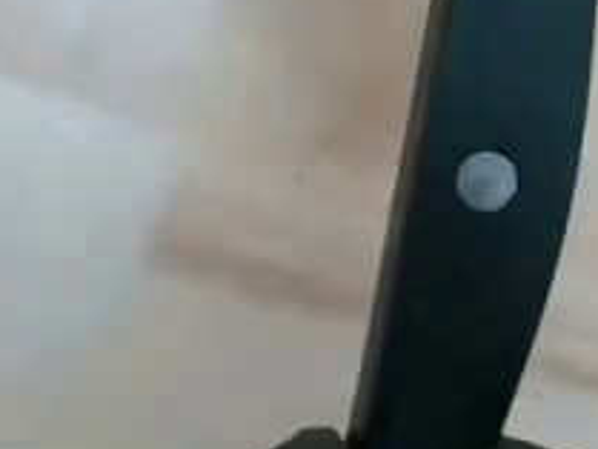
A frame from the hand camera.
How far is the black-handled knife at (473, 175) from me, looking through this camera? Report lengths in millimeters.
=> 93 millimeters
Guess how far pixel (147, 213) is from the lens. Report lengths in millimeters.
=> 145 millimeters
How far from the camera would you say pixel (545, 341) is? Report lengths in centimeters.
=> 15.3 centimeters
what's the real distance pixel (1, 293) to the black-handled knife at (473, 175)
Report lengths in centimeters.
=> 8.1 centimeters
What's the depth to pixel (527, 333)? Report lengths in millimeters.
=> 95 millimeters
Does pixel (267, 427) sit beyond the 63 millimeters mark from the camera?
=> yep
